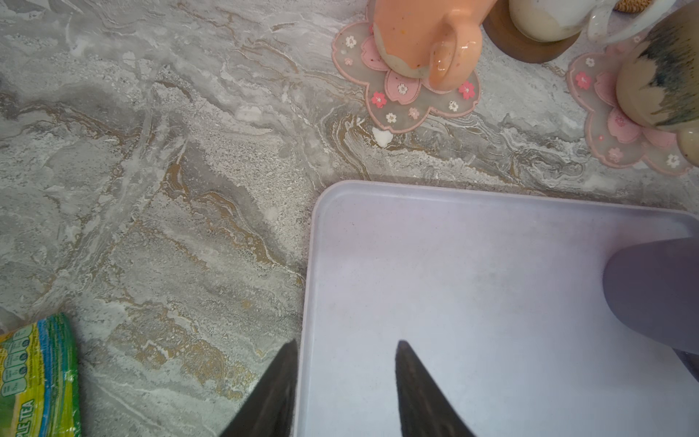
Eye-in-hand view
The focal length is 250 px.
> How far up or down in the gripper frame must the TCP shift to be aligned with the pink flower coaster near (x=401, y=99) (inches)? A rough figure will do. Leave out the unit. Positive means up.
3
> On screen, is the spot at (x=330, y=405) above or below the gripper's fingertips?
below
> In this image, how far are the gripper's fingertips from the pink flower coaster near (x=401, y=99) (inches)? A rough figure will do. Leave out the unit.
9
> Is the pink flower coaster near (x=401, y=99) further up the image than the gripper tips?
yes
